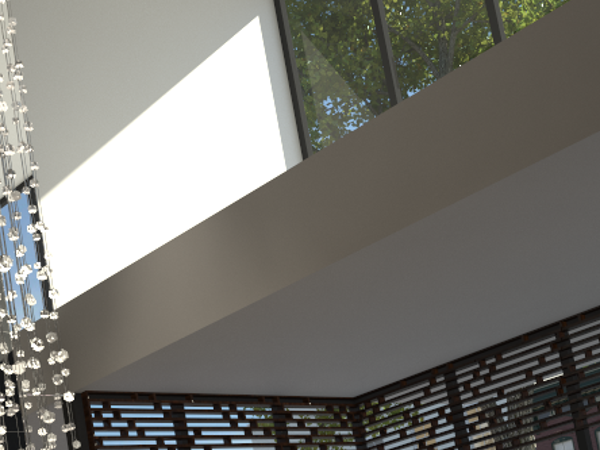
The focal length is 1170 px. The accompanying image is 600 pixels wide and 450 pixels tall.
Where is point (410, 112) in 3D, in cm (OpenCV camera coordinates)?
(44, -43, 491)

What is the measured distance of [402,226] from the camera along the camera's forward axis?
487 cm

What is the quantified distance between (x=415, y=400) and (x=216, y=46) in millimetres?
2832

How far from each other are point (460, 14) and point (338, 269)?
3134 mm

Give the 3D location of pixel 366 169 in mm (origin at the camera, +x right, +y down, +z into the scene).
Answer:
(280, -218, 5050)

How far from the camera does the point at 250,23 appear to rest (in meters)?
8.84

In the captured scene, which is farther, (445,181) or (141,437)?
(141,437)

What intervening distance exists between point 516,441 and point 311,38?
11.1ft

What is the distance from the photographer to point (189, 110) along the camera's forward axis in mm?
8067

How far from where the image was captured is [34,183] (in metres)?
5.18

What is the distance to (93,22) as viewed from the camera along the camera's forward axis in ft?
25.4

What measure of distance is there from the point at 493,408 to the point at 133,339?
7.77ft

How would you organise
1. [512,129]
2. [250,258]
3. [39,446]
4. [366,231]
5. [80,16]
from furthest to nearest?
[80,16], [39,446], [250,258], [366,231], [512,129]

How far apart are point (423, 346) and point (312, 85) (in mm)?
2571

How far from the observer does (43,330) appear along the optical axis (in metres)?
6.58

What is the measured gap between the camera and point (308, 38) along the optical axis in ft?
29.0

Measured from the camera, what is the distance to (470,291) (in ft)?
19.5

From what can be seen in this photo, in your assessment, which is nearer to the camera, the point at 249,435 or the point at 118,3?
the point at 249,435

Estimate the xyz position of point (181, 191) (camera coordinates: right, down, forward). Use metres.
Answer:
(-0.76, -0.20, 7.73)

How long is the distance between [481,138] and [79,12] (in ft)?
12.5

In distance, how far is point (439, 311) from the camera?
6.21 m

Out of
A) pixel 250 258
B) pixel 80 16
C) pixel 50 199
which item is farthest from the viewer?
pixel 80 16

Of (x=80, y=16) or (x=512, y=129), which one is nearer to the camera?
(x=512, y=129)
